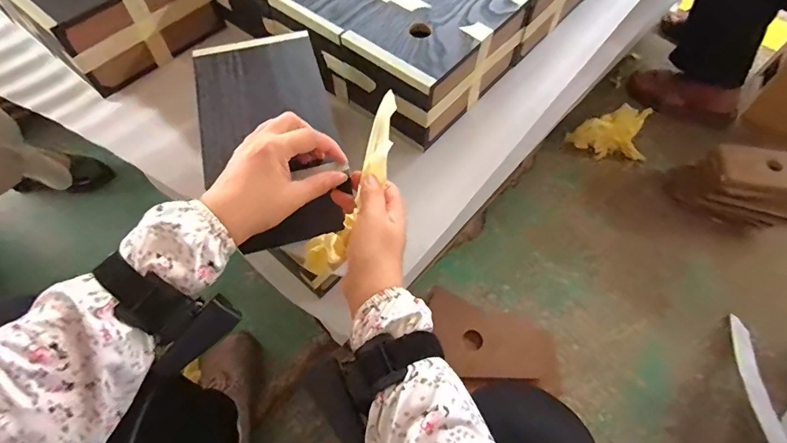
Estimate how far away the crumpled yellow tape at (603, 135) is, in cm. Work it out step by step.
Edge pixels: (564, 140), (652, 111)
Actual span: about 21.6 cm
Span in pixels = sqrt((652 - 564)^2 + (140 - 111)^2) = 93 px
Focal length: about 420 px
Depth = focal length * actual span / span in pixels = 420 * 21.6 / 93 = 97.5 cm
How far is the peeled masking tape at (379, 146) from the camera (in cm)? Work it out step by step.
Edge pixels: (396, 104), (309, 271)
Actual span: about 18.4 cm
Span in pixels = sqrt((396 - 309)^2 + (271 - 104)^2) = 188 px
Depth = focal length * actual span / span in pixels = 420 * 18.4 / 188 = 41.1 cm
